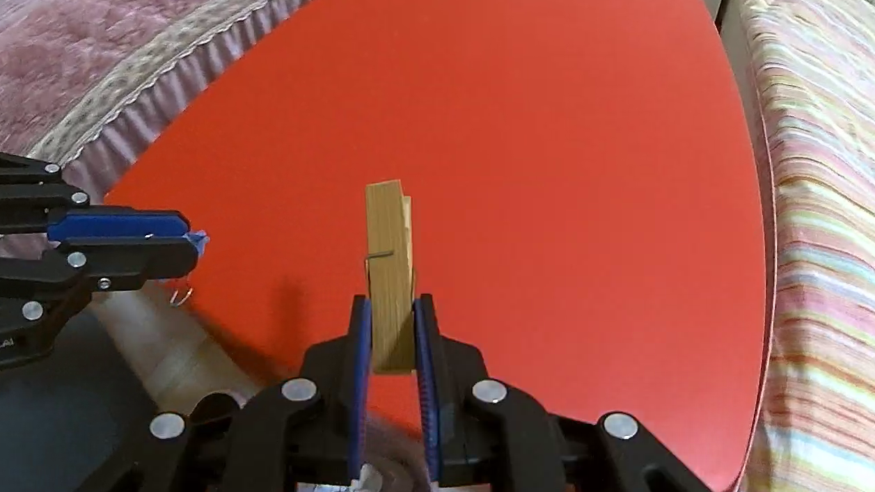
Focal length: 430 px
The wooden clothespin — how wide is it in reality? I need it in mm. Tell me briefly.
=> Looks like 13 millimeters.
For this image, determine the depth of the wooden clothespin. I need it in mm. Answer in a sentence.
=> I'd say 133 millimeters.
